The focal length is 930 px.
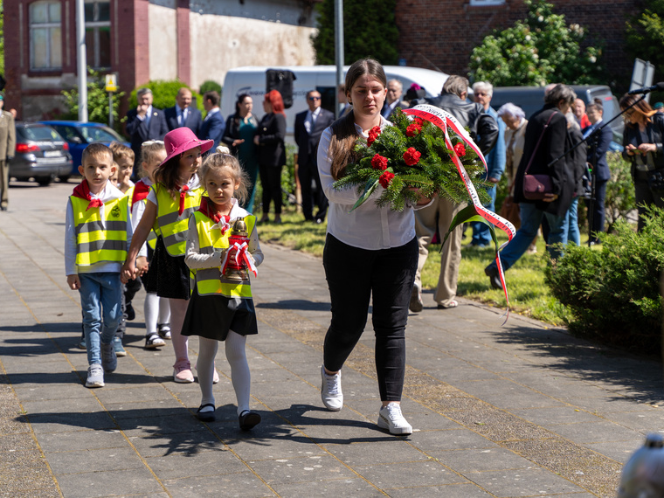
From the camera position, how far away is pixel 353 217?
4.94 meters

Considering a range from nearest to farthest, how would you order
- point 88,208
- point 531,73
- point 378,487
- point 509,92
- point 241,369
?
point 378,487 < point 241,369 < point 88,208 < point 509,92 < point 531,73

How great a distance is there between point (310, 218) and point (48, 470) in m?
11.0

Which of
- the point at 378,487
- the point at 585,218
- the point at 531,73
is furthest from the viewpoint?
the point at 531,73

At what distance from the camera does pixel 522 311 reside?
829 centimetres

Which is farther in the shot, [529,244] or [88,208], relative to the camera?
[529,244]

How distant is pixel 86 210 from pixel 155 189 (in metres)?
0.47

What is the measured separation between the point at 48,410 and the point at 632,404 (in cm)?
338

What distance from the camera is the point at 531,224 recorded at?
9.16 metres

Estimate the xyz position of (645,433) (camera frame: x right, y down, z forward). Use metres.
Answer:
(1.64, 0.97, 4.86)

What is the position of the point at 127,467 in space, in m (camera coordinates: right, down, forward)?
(-0.96, 1.03, 4.36)

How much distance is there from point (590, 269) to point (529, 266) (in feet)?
12.0

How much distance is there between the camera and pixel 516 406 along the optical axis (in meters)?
5.37

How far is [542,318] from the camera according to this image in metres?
7.92

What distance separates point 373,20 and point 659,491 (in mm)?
27911

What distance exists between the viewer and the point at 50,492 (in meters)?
4.03

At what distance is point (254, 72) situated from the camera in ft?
68.1

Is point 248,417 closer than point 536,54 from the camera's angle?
Yes

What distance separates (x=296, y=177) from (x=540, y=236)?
15.8 feet

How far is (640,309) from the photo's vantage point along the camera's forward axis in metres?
6.31

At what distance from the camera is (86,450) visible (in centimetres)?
460

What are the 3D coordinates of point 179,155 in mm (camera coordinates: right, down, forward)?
(-973, -599, 5903)

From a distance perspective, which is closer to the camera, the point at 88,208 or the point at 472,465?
the point at 472,465
